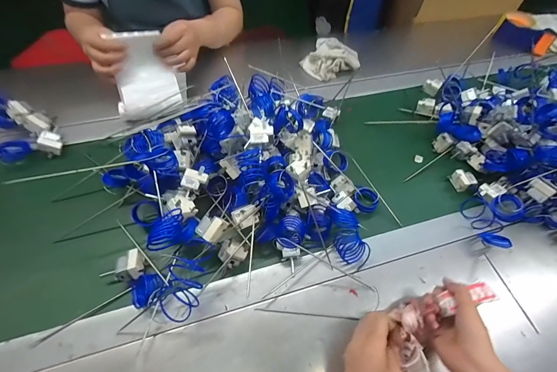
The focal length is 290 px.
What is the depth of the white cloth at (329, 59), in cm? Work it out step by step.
Edges: (317, 39), (357, 69)
Actual size ≈ 12.7 cm
Apparent size = √((357 - 317)² + (69 - 39)²) = 50 px
Depth = focal length × actual size / apparent size = 290 × 12.7 / 50 = 73.7 cm
